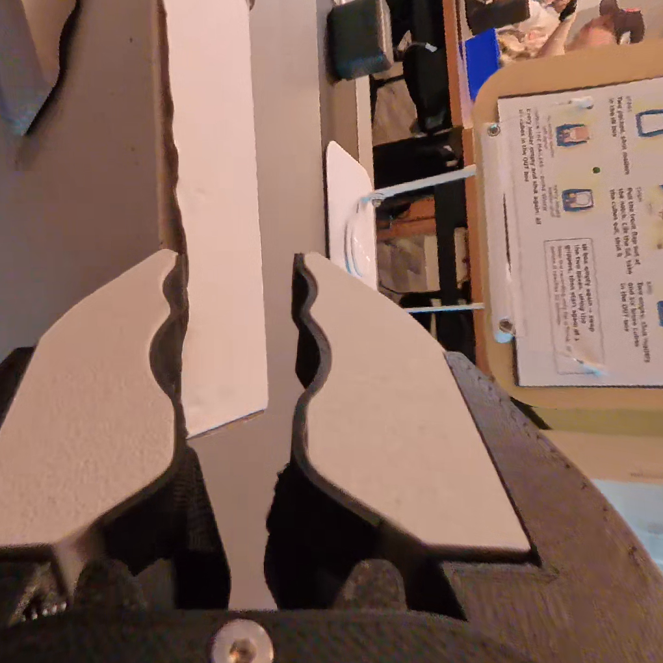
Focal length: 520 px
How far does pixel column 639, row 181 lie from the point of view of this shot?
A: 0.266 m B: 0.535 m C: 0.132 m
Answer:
B
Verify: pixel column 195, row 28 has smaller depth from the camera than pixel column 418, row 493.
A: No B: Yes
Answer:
A
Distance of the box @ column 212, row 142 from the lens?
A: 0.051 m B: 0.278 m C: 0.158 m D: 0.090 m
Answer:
C
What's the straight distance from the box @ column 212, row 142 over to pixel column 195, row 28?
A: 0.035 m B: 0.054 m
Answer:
A
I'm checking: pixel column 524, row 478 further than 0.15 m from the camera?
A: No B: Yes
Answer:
A
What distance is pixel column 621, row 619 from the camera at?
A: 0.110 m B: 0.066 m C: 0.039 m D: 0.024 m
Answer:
B
